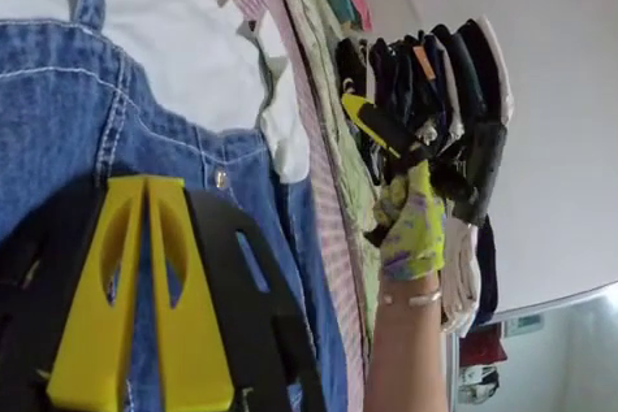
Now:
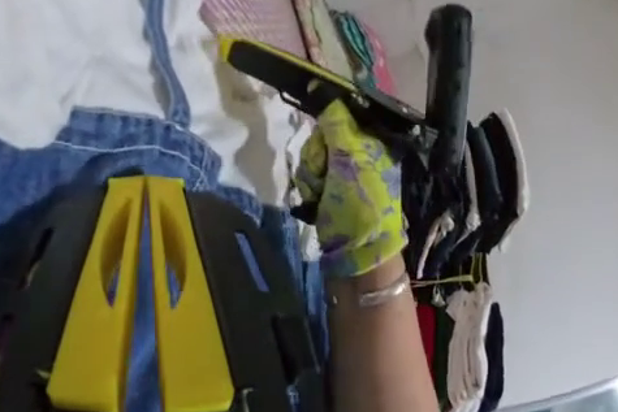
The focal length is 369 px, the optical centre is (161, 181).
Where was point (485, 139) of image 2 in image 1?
[464, 46]
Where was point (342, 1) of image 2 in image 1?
out of view
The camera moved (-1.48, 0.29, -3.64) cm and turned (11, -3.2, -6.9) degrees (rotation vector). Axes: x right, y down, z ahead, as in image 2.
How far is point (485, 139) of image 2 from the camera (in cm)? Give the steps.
In image 1: (464, 46)
Lens distortion: too large to triangulate
Depth by eye: about 72.2 cm
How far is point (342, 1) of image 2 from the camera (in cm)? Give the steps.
In image 1: out of view, so can't triangulate
Depth by eye: about 167.5 cm
